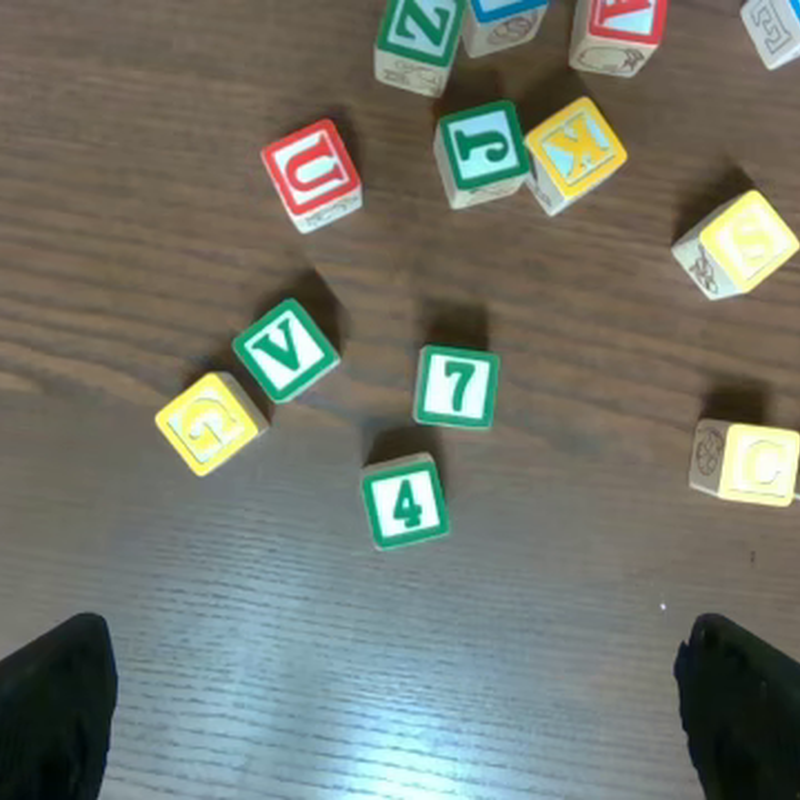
how wide the green cube at [285, 352] is in inches? 1.2 in
narrower than 0.7 in, the yellow cube at [212, 421]? Reply YES or NO. NO
